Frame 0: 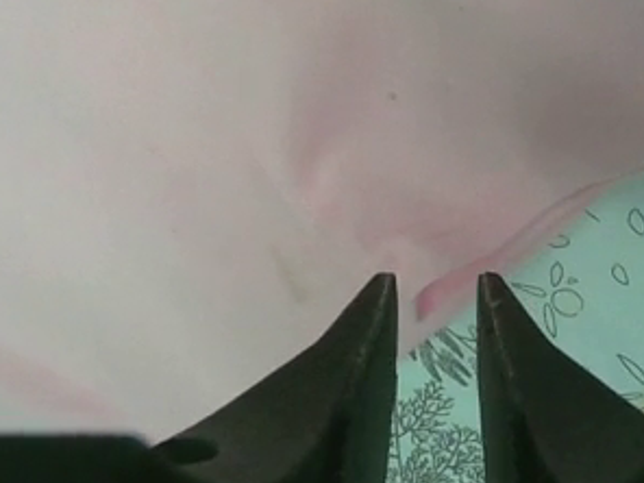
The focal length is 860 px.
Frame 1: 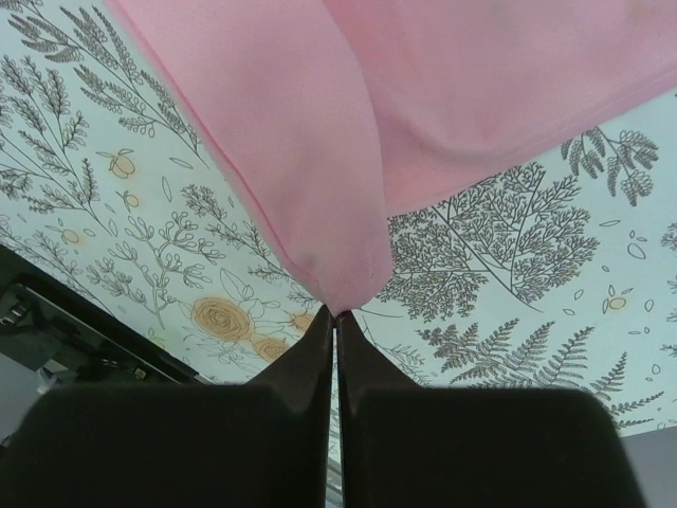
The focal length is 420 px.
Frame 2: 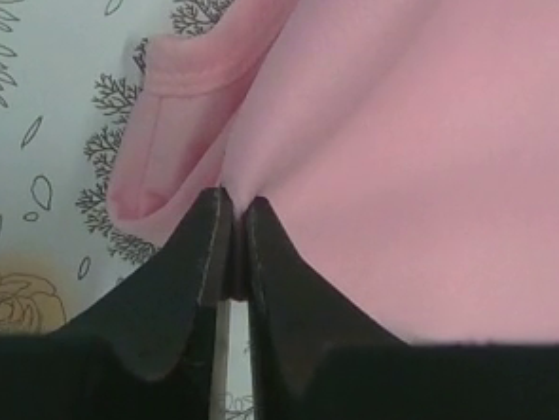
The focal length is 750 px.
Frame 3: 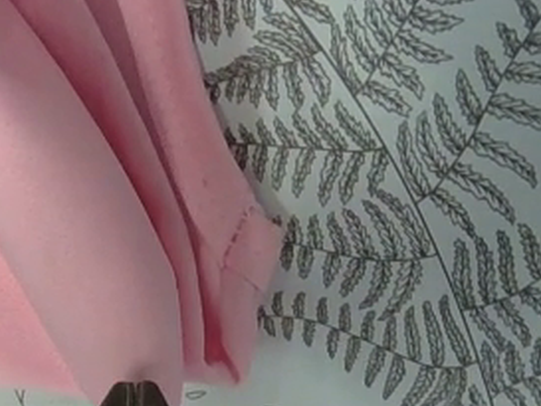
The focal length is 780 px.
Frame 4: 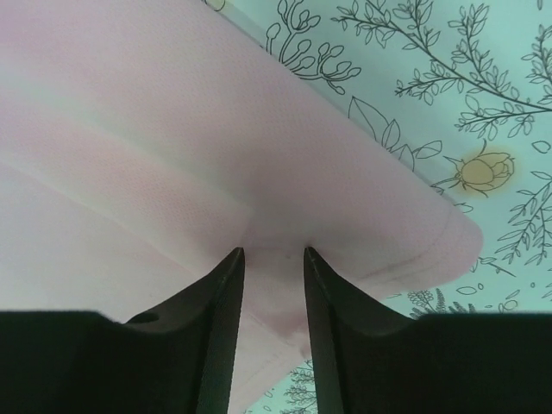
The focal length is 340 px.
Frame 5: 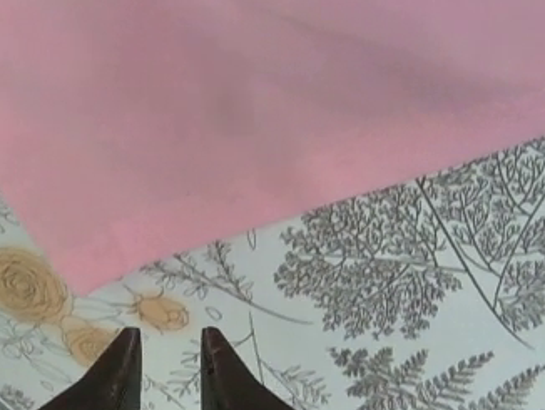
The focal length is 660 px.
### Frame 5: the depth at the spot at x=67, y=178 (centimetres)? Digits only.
21.2

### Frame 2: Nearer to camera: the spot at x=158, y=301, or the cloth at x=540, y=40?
spot at x=158, y=301

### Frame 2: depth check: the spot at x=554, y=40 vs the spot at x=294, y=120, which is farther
spot at x=554, y=40

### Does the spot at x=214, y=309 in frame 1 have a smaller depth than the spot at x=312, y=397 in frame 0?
no

